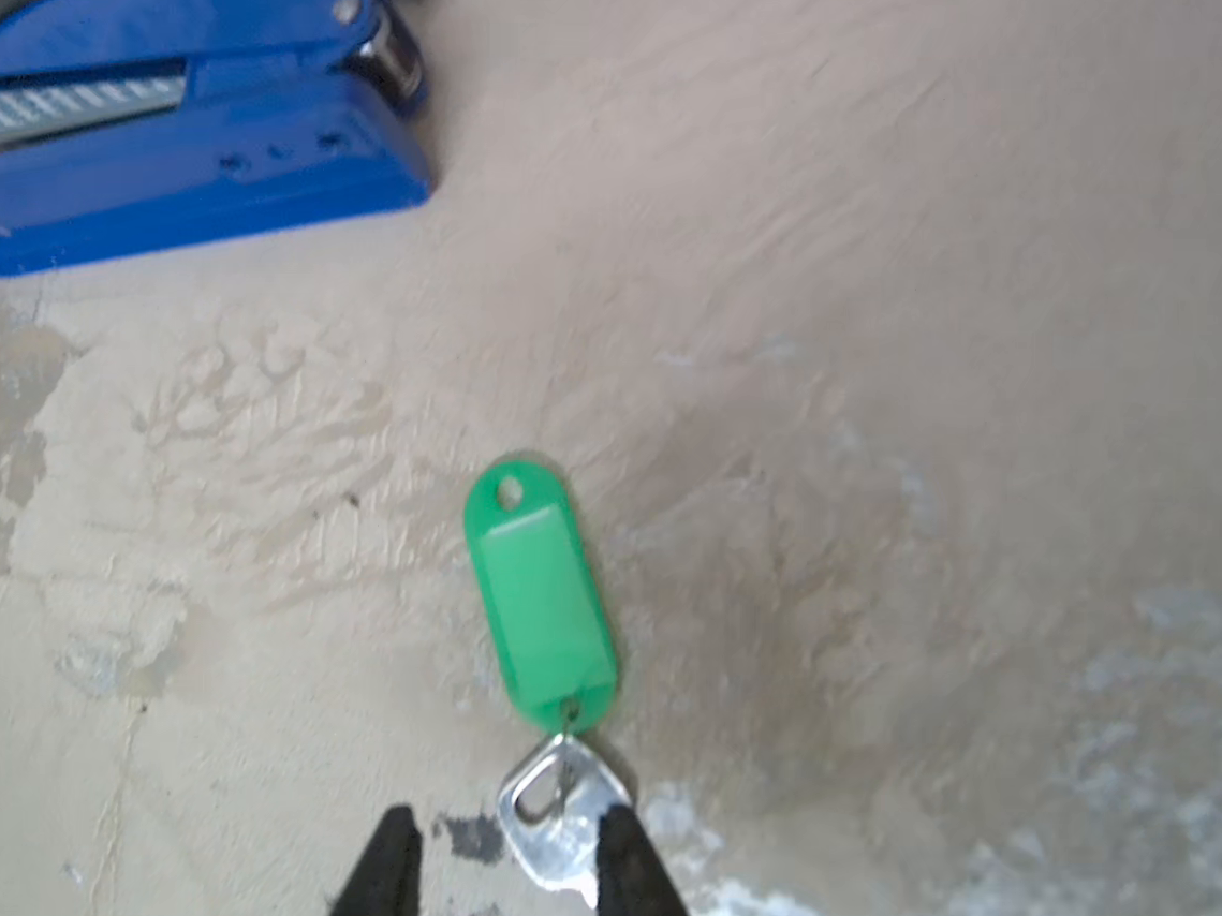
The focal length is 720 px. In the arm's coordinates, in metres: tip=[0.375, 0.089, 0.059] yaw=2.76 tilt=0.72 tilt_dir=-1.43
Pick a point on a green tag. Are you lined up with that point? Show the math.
Green tag: at (545, 614)
Where the gripper would land if lowered vertically: (592, 779)
Error right in the image ≈ -0.008 m
Error up in the image ≈ 0.027 m
Image right, in the arm's axes = (cos(yaw), sin(yaw)) = (cos(2.76), sin(2.76)) = (-0.928, 0.372)
Image up, in the arm's axes = (-sin(yaw), cos(yaw)) = (-0.372, -0.928)
Move = error right × image right + error up × image up = -0.008 × (-0.928, 0.372) + 0.027 × (-0.372, -0.928) = (-0.003, -0.028) m
Goal = tip + move = (0.375, 0.089) + (-0.003, -0.028) = (0.372, 0.061) m
Distance to move = √((-0.003)² + (-0.028)²) = 0.028 m
Lined up (within 0.02 m)? 0.028 ≥ 0.02, so no
